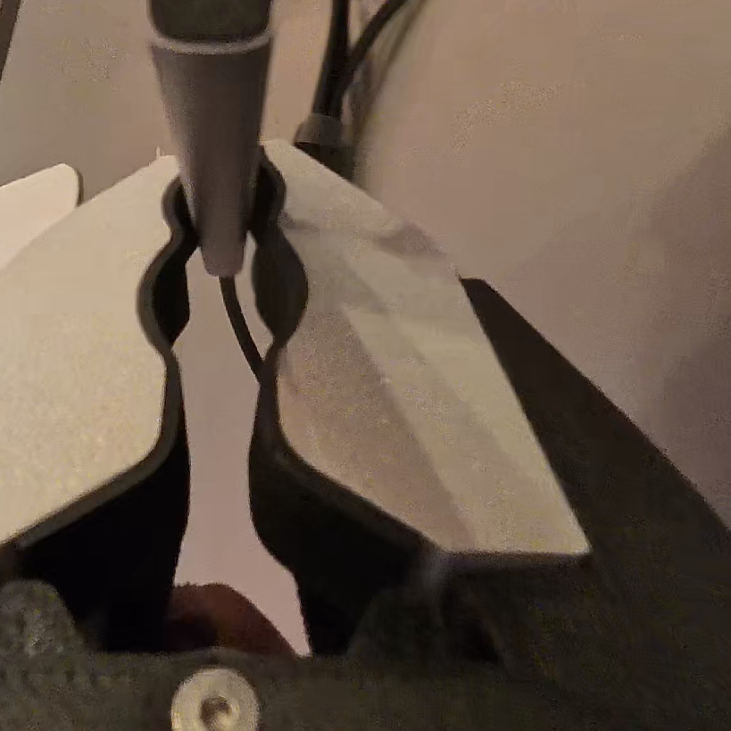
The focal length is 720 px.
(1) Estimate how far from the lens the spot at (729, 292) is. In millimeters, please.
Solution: The camera is 219 mm from the spot at (729, 292).
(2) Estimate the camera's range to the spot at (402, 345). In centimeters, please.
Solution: The camera is 8.8 cm from the spot at (402, 345).
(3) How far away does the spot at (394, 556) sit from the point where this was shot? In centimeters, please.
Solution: I'd say 7.0 cm.
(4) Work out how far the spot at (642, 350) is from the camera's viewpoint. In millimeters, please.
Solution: That's 229 mm.
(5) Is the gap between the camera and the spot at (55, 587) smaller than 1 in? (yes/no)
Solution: No.
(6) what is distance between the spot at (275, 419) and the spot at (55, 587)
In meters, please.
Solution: roughly 0.026 m
